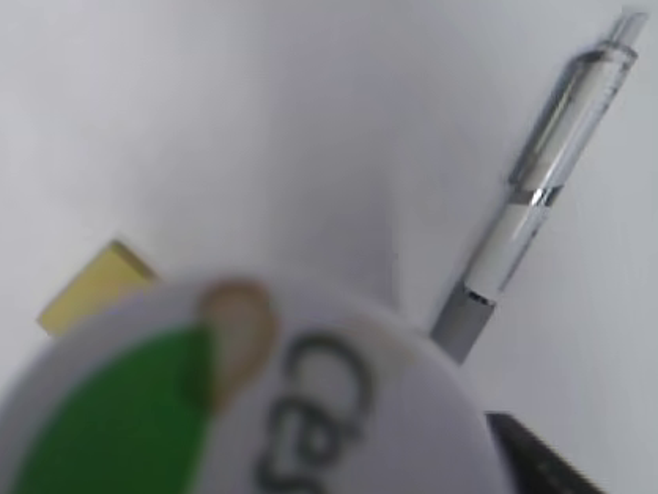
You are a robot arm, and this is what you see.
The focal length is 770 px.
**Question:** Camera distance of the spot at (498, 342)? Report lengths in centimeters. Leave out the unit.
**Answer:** 24.8

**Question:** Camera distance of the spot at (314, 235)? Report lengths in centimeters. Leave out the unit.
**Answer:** 23.1

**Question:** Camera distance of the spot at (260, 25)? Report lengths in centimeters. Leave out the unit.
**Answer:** 21.4

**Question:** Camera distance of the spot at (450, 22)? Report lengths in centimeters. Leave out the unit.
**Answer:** 22.2

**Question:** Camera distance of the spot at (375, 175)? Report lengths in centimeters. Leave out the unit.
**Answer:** 22.9

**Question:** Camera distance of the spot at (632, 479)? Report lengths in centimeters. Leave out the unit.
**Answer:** 26.7

